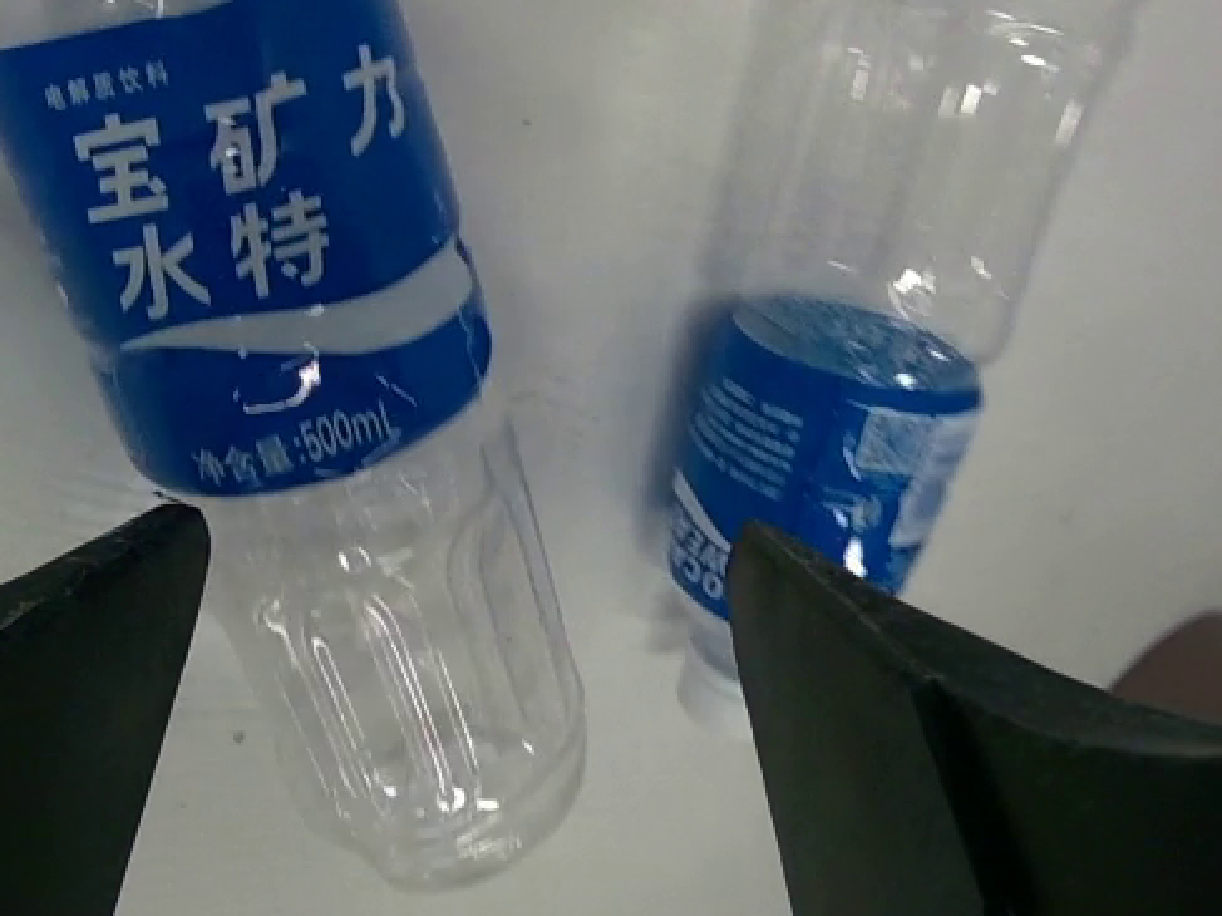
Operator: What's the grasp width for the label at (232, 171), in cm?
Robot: 5.8 cm
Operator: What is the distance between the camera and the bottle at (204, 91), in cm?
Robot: 12.3 cm
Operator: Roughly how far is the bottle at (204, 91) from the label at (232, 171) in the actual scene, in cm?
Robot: 1.0 cm
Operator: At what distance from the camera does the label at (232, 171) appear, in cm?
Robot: 12.6 cm
